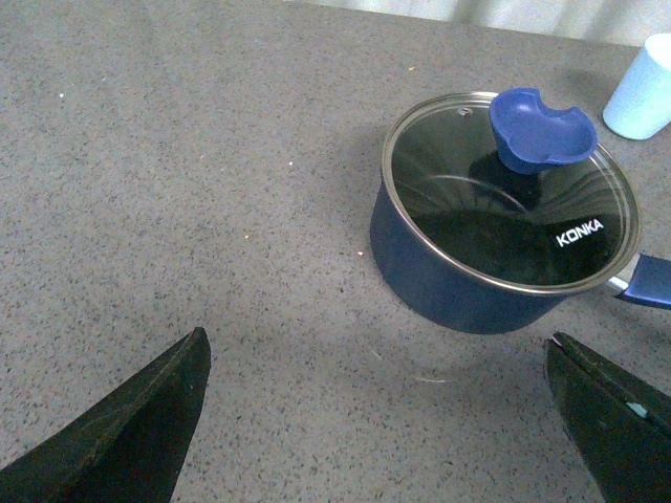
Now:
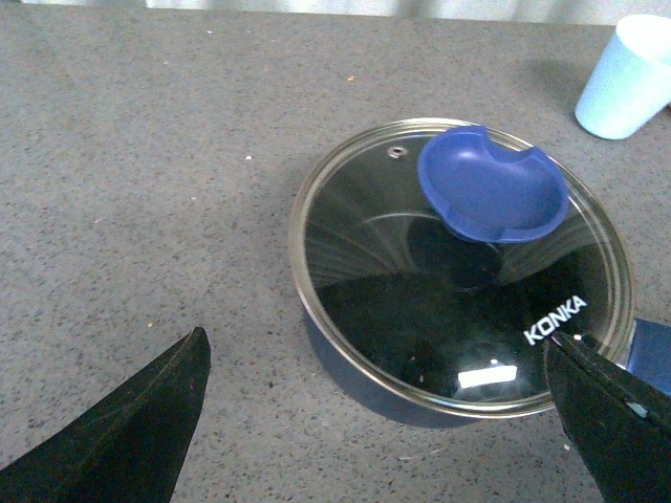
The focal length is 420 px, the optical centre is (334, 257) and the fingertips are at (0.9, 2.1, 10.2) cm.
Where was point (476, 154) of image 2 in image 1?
[530, 108]
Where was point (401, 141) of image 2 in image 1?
[465, 107]
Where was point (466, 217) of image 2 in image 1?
[521, 147]
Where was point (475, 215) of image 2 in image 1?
[528, 147]
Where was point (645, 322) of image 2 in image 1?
[647, 256]
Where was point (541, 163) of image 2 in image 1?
[578, 118]
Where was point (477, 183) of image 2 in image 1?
[531, 127]
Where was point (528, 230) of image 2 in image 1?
[566, 156]
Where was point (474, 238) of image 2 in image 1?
[527, 160]
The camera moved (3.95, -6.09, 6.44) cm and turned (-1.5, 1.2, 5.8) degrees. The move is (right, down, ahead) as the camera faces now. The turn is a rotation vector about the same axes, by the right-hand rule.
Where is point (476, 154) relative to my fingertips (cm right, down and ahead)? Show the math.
Match in image 1: (530, 108)
Lens distortion: small
Corrected for the turn = (530, 108) rotated by (1.5, -1.2, -5.8) degrees = (505, 78)
Disparity in y = 78 - 154 = -76 px
Pixels from centre = 78 - 257 = -179 px
Depth = (focal length * move down - pixels from centre * move ahead) / disparity = (420 * (-6.09) - (-179) * 6.44) / (-76) = (-2557.8 - (-1152.76)) / (-76) = -1405.04 / (-76) = 18.5 cm
Right of the camera = (x - centre x) * depth / focal length = (476 - 334) * 18.5 / 420 = 6.3 cm
Down from the camera = (y - centre y) * depth / focal length = (154 - 257) * 18.5 / 420 = -4.5 cm
Offset = (right, down, depth) - fingertips = (6.3, -4.5, 18.5) - (0.9, 2.1, 10.2) = (5.4, -6.6, 8.3) cm
If I closed now, would that point be between the fingertips? no
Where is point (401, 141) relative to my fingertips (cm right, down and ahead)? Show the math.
Match in image 1: (465, 107)
Lens distortion: small
Corrected for the turn = (465, 107) rotated by (1.5, -1.2, -5.8) degrees = (440, 83)
Disparity in y = 83 - 141 = -58 px
Pixels from centre = 83 - 257 = -174 px
Depth = (focal length * move down - pixels from centre * move ahead) / disparity = (420 * (-6.09) - (-174) * 6.44) / (-58) = (-2557.8 - (-1120.56)) / (-58) = -1437.24 / (-58) = 24.8 cm
Right of the camera = (x - centre x) * depth / focal length = (401 - 334) * 24.8 / 420 = 4.0 cm
Down from the camera = (y - centre y) * depth / focal length = (141 - 257) * 24.8 / 420 = -6.8 cm
Offset = (right, down, depth) - fingertips = (4.0, -6.8, 24.8) - (0.9, 2.1, 10.2) = (3.1, -8.9, 14.6) cm
If I closed now, would that point be between the fingertips? no
